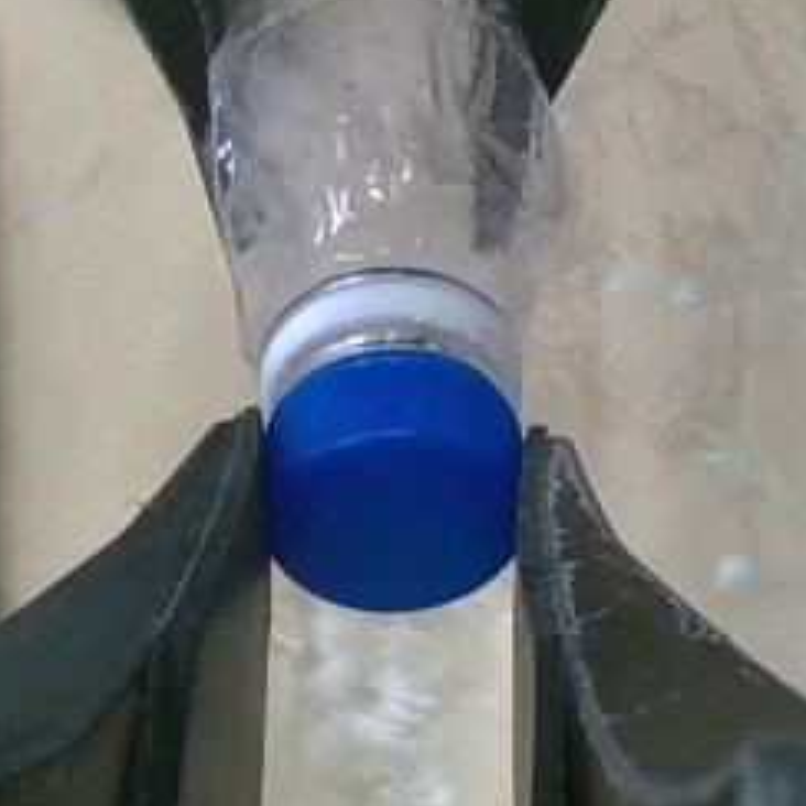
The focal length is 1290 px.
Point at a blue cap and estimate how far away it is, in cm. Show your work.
Pixel: (394, 444)
Endpoints: (393, 351), (393, 609)
Span in pixels = 609 − 351 = 258 px
True span ≈ 2.8 cm
Depth = focal length × true span ÷ span in pixels = 1290 × 2.8 ÷ 258 = 14.0 cm
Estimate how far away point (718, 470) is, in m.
0.331
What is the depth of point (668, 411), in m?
0.341
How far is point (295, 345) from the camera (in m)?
0.149
